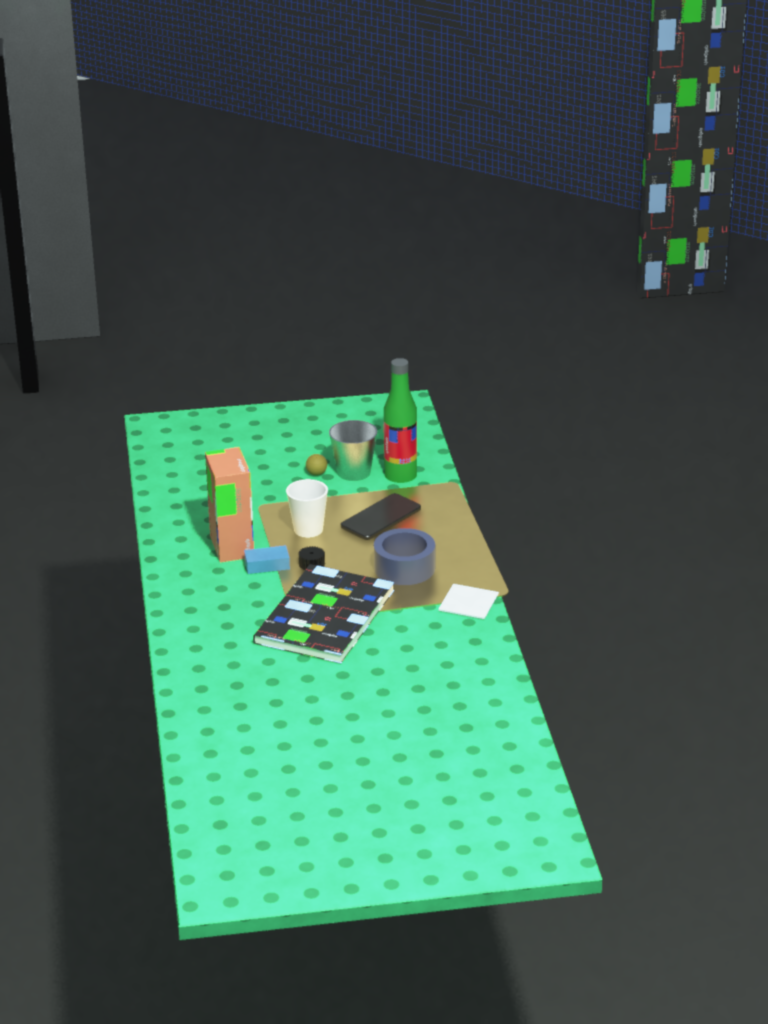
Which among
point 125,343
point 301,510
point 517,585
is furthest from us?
point 125,343

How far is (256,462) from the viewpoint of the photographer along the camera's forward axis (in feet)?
13.342

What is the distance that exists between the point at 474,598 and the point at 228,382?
2.447m

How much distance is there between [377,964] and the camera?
4049mm

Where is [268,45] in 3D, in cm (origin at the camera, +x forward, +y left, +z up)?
(746.6, 39.1, 158.1)

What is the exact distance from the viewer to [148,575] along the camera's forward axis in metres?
3.745

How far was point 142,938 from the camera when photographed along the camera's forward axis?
4.116 meters

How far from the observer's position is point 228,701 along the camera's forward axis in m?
3.436

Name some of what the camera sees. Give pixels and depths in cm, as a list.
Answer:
- bottle (400, 427): 393.7 cm
- cup (353, 448): 395.6 cm

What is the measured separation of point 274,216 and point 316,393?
3.880 ft

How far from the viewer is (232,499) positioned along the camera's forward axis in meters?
3.718

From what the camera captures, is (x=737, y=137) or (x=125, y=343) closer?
(x=125, y=343)

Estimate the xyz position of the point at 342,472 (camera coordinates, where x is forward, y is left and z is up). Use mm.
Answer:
(4001, 75, 72)

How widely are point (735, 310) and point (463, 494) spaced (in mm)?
2579

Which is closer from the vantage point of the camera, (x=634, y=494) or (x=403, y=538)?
(x=403, y=538)

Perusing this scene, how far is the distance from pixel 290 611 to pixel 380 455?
22.09 inches

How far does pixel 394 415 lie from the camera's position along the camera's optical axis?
3.927 meters

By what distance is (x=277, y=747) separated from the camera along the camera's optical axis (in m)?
3.334
